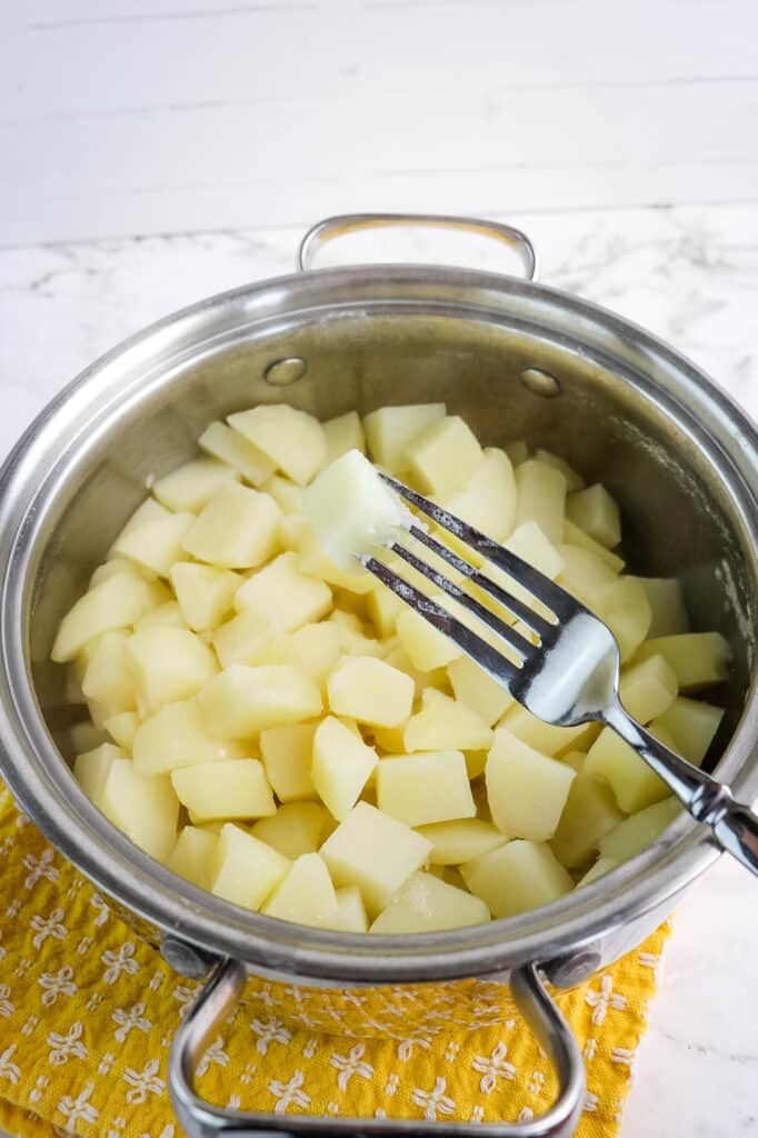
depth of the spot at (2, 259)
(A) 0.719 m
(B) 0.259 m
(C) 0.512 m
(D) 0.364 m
(A)
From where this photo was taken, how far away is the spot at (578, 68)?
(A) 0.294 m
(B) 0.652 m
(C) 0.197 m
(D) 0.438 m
(B)
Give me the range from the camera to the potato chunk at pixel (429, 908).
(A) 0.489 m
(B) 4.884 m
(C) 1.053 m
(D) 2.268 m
(A)
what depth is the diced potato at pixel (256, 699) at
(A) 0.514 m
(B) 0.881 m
(A)
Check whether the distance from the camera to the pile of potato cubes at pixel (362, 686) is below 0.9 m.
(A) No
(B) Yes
(B)
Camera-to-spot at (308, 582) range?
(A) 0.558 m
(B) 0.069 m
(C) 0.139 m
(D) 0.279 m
(A)
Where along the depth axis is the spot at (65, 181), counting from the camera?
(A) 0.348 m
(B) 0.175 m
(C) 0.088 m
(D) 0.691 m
(D)
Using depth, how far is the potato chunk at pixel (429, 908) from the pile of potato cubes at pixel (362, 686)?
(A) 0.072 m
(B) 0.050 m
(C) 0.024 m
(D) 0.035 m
(A)
